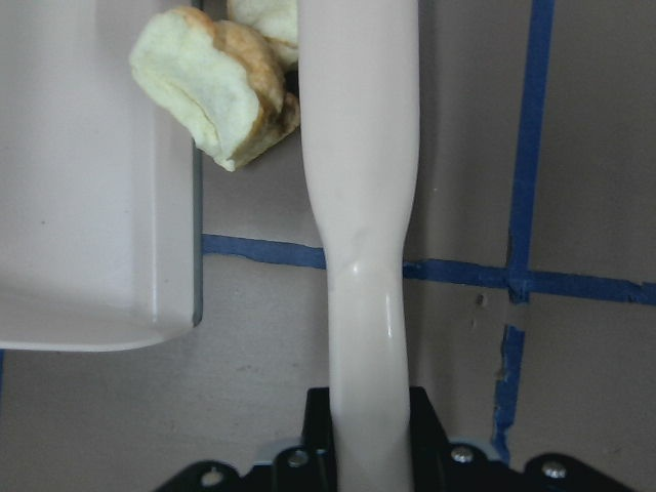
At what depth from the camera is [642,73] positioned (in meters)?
0.208

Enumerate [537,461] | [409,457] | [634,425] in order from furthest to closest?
[634,425]
[409,457]
[537,461]

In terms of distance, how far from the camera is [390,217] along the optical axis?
0.140 meters

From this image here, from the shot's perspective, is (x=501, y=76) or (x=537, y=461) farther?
(x=501, y=76)

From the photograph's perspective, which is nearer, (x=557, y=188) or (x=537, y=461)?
(x=537, y=461)

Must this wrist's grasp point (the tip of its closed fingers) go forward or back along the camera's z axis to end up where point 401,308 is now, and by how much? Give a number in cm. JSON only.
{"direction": "back", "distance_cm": 1.9}

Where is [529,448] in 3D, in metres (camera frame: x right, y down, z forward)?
(0.090, 0.091, 0.214)

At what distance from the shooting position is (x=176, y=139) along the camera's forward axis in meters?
0.220

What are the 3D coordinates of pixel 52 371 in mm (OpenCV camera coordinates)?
(-132, 59, 226)

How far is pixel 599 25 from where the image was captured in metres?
0.209

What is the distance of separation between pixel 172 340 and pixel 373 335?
124mm

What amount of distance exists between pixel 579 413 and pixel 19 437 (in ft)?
0.859

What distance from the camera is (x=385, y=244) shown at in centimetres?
14.0

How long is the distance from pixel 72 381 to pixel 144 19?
6.82 inches

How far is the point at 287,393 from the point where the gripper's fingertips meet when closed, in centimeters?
6.8

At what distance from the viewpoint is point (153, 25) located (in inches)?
7.27

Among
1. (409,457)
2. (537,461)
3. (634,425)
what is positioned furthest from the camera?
(634,425)

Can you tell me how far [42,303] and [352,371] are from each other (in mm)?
170

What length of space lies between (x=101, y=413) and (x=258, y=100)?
0.163 m

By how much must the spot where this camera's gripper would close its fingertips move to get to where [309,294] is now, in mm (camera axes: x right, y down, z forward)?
(-22, -36, 58)

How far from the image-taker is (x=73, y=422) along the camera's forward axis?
226mm

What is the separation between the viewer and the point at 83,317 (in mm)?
225

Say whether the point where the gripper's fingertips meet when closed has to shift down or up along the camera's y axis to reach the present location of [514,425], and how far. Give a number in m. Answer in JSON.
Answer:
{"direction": "down", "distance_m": 0.023}

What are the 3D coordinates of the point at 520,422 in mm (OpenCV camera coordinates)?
(86, 79, 214)

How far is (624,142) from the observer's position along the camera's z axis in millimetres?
209

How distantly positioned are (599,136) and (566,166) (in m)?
0.019
